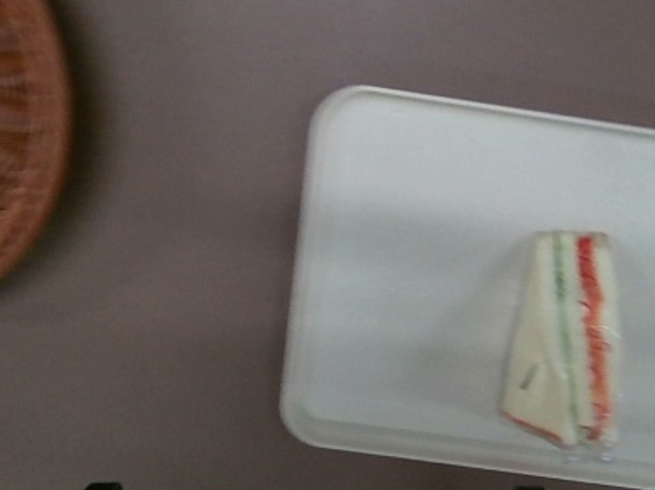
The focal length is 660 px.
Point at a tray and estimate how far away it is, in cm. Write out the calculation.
Position in the image: (386, 255)
Edges: (546, 477), (596, 123)
Apparent span = √((596 - 546)² + (477 - 123)²) = 358 px
Actual span ≈ 26.8 cm
Distance from the camera = focal length × actual span / apparent span = 660 × 26.8 / 358 = 49.4 cm
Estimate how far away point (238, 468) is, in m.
0.516
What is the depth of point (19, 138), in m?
0.428
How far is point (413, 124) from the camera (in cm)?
43.4
